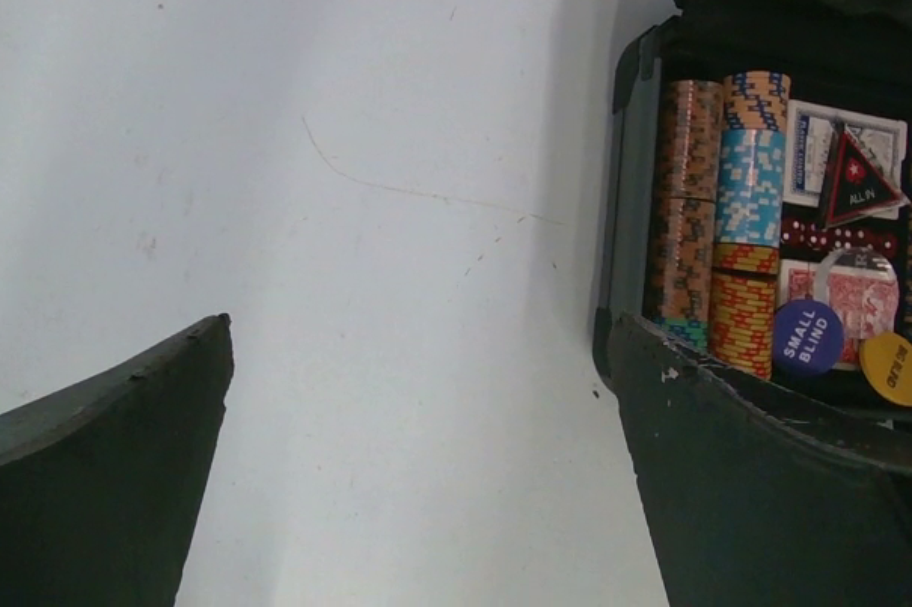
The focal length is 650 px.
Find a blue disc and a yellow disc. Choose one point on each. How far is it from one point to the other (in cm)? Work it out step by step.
Blue disc: at (808, 342), depth ≈ 38.6 cm
Yellow disc: at (893, 365), depth ≈ 39.8 cm
Offset across the image ≈ 6.2 cm
Depth offset = 39.8 − 38.6 = 1.2 cm
Distance = √(offset across the image² + depth offset²) = √(6.2² + 1.2²) = 6.3 cm
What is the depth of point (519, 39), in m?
0.39
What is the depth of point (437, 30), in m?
0.38
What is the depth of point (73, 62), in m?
0.33
